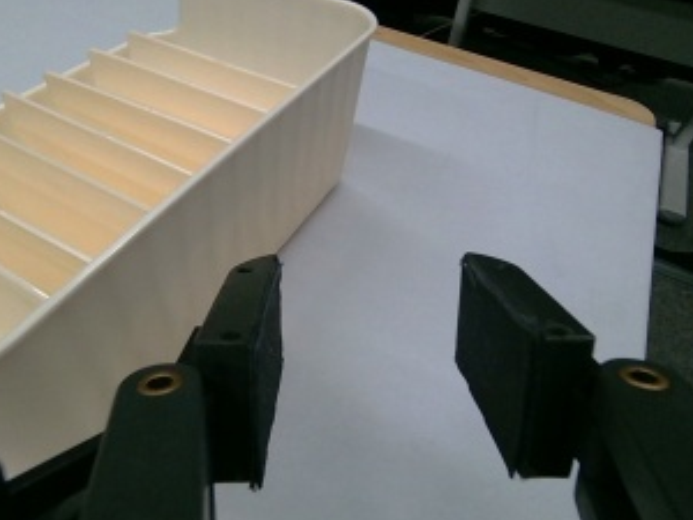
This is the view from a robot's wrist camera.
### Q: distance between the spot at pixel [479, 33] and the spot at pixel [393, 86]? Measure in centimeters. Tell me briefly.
Best guess: 185.6 cm.

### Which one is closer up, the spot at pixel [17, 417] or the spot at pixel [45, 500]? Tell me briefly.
The spot at pixel [45, 500], I think.

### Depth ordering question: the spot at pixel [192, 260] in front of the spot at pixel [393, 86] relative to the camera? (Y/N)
Y

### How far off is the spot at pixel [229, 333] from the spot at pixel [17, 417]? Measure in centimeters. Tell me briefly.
Roughly 8.1 cm.

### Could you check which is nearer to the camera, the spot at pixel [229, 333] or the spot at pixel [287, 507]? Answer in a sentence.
Pretty sure it's the spot at pixel [229, 333].

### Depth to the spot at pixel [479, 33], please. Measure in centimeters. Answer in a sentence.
I'd say 199.6 cm.

